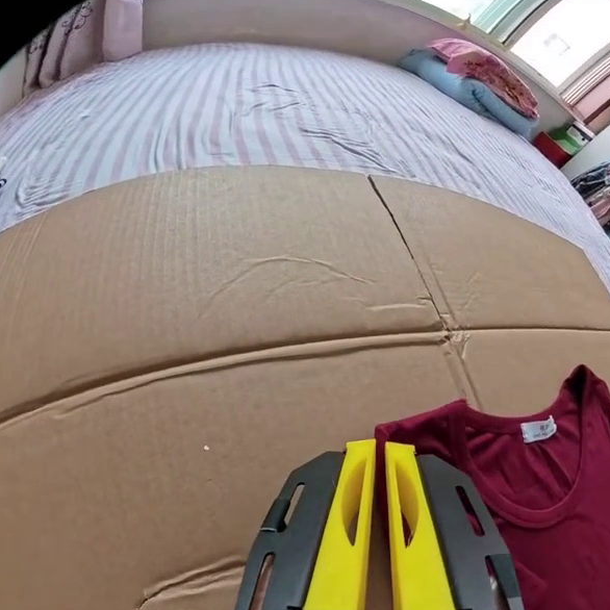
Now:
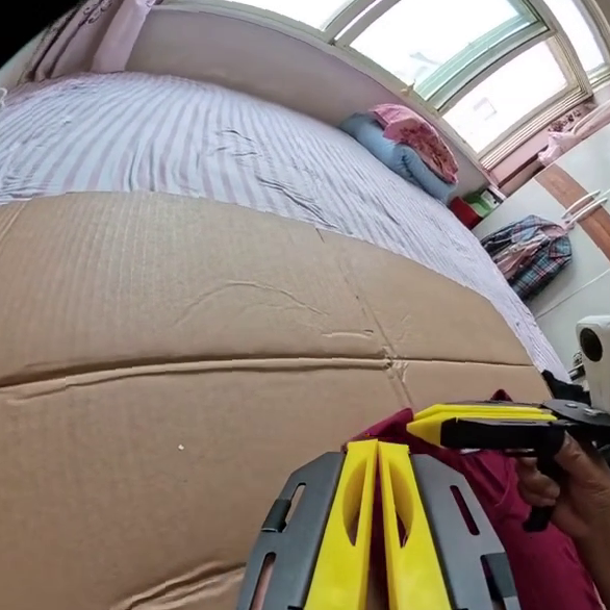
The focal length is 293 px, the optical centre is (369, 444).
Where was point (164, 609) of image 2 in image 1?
[190, 593]
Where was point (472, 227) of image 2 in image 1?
[560, 165]
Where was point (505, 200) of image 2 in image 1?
[594, 138]
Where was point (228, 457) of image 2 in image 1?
[252, 456]
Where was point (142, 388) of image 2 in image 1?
[169, 392]
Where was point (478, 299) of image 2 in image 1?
[566, 249]
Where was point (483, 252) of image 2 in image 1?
[575, 193]
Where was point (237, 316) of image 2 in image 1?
[267, 299]
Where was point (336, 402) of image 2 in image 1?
[376, 388]
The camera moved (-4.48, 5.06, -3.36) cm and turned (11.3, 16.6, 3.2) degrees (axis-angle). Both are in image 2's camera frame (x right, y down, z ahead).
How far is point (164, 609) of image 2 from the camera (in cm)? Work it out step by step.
Same point in image 1: (190, 593)
Lens distortion: too large to triangulate
Estimated depth ≈ 15.4 cm
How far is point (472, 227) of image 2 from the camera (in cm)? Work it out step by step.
Same point in image 1: (560, 165)
Lens distortion: too large to triangulate
Estimated depth ≈ 260.2 cm
